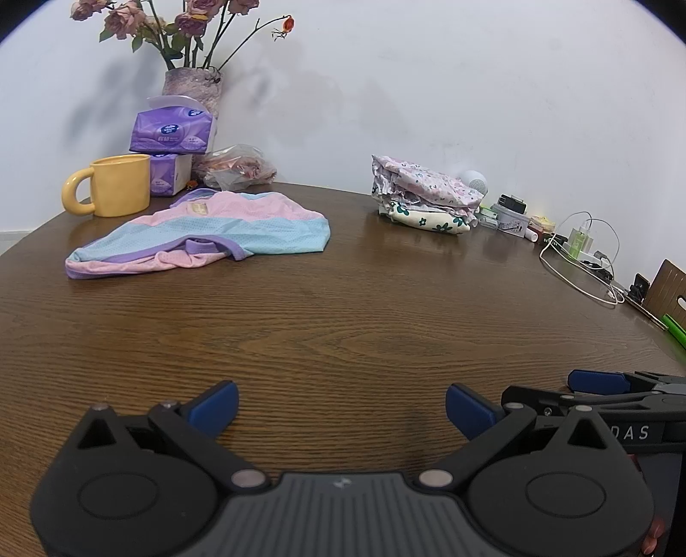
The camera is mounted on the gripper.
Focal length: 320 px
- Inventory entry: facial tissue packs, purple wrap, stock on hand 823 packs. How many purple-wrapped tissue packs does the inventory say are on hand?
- The inventory lists 823 packs on hand.
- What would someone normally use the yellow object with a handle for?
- Drinking hot beverages
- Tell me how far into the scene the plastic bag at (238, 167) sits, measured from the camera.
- Approximately 51.9 centimetres
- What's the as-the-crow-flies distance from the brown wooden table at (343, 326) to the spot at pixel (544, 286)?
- Approximately 38.9 centimetres
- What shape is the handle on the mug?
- A rounded loop
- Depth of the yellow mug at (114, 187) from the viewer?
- Approximately 31.9 centimetres
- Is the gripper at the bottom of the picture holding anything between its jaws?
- No, the space between its blue-tipped jaws is empty.
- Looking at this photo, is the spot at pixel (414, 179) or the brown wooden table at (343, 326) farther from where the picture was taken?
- The spot at pixel (414, 179)
